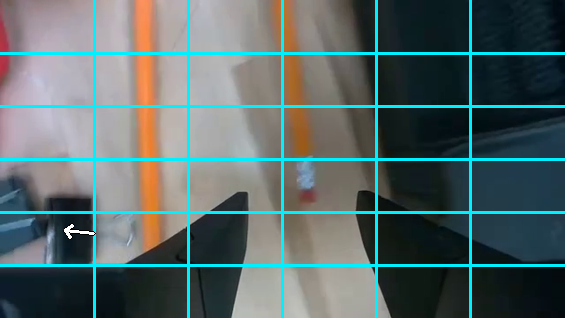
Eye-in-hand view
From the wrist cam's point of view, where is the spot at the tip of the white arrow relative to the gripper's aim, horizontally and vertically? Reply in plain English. Jog 10.8 cm to the left and 2.0 cm down.
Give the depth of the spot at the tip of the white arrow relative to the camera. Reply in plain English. 12.8 cm from the camera.
